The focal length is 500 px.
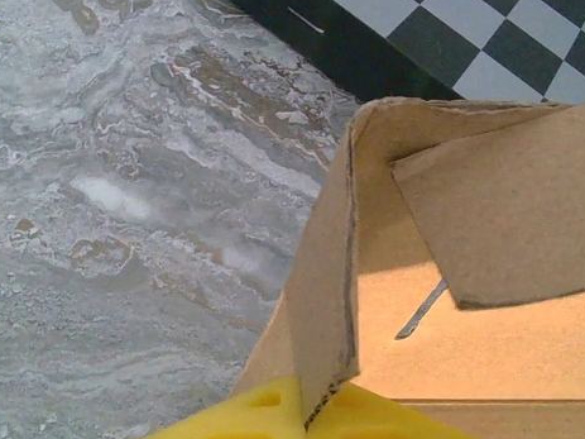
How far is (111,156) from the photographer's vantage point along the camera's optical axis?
0.21 m

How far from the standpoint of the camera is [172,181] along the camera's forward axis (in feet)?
0.70

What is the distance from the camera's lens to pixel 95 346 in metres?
0.17

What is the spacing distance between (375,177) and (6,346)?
5.60 inches

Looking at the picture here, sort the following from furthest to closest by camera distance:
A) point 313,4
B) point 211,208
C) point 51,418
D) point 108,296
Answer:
point 313,4
point 211,208
point 108,296
point 51,418

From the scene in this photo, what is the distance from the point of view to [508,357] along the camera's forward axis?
0.16 metres

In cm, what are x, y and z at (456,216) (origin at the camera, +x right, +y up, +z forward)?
(2.8, 0.0, 8.5)

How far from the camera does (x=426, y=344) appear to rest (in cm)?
15.0

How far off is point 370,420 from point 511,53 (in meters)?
0.24

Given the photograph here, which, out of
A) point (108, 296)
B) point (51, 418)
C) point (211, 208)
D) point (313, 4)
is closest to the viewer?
point (51, 418)

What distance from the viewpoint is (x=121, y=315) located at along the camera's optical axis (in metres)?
0.18

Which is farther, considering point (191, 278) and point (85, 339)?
point (191, 278)

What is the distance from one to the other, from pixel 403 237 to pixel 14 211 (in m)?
0.15

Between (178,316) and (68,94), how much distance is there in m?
0.11

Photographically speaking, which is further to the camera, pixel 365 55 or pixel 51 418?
pixel 365 55

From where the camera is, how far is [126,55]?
23.8cm

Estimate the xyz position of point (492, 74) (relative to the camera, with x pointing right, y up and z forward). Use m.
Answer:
(0.100, 0.073, 0.247)

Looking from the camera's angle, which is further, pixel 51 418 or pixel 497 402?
pixel 497 402

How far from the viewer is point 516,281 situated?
0.252 feet

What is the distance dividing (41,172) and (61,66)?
0.187 ft

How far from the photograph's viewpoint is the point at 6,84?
21.2 centimetres

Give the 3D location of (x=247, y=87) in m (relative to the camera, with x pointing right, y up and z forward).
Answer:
(-0.023, 0.066, 0.250)

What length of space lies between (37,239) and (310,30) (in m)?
0.17
